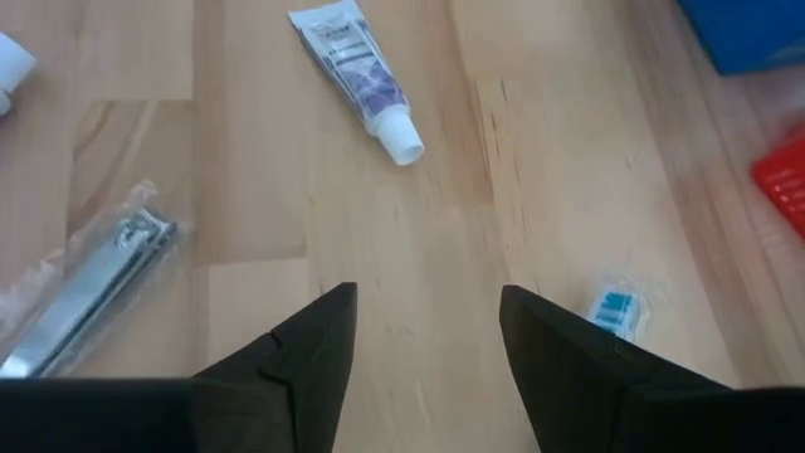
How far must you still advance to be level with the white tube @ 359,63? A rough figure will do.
Looks like 0.11m.

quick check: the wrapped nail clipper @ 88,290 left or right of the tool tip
I'd say left.

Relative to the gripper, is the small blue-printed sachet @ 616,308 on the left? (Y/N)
N.

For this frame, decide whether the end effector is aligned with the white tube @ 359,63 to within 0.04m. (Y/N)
N.

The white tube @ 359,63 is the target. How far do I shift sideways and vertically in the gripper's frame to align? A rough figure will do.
Move 0.03m to the left and 0.06m up.

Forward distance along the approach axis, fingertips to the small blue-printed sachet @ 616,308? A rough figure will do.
About 0.06m.

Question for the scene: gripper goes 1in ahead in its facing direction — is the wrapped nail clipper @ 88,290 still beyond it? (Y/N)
Y.

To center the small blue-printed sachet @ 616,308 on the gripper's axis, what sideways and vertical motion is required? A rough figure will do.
Go 0.09m to the right and 0.04m down.

